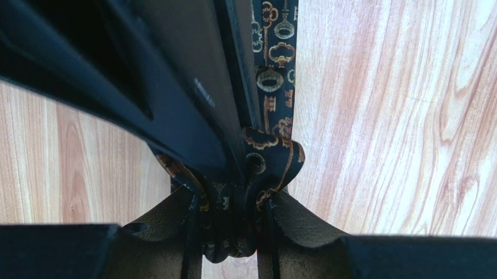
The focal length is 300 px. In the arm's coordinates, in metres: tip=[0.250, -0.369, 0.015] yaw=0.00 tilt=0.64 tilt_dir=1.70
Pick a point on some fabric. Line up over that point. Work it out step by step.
Fabric: at (231, 202)
Going straight down, the gripper lands at: (232, 170)
Error right in the image ≈ 0.004 m
Error up in the image ≈ 0.003 m
Image right, in the arm's axes = (cos(yaw), sin(yaw)) = (cos(0.00), sin(0.00)) = (1.000, 0.000)
Image up, in the arm's axes = (-sin(yaw), cos(yaw)) = (0.000, 1.000)
Move = error right · image right + error up · image up = 0.004 · (1.000, 0.000) + 0.003 · (0.000, 1.000) = (0.004, 0.003) m
Target = tip + move = (0.250, -0.369) + (0.004, 0.003) = (0.254, -0.366) m
Distance to move = √(0.004² + 0.003²) = 0.005 m
Lined up to begin with (within 0.02 m)? 0.005 < 0.02, so yes
